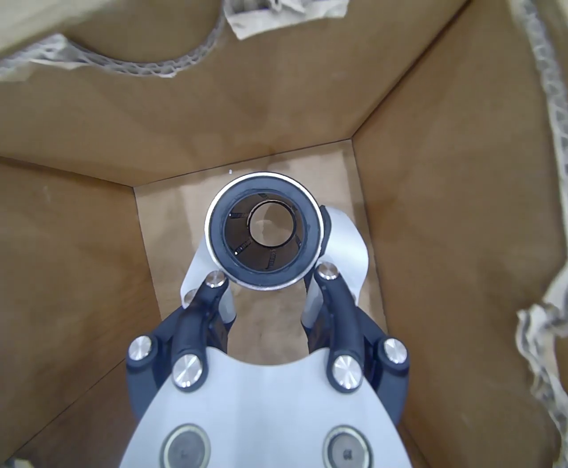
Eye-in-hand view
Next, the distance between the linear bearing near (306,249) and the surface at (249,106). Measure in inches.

about 3.2 in

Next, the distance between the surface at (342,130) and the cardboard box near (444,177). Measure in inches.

about 3.8 in

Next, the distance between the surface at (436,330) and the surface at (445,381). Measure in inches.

about 1.3 in

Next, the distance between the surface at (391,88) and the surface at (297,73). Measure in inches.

about 2.6 in

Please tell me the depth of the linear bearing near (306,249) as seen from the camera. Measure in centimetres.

about 9.3 cm

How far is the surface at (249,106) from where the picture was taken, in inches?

about 4.3 in

